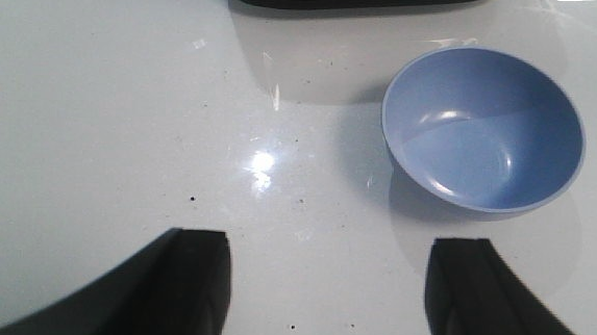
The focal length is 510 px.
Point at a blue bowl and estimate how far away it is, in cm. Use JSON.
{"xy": [481, 128], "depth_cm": 39.9}
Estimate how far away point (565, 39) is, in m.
0.462
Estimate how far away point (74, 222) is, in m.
0.360
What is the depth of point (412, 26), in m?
0.466
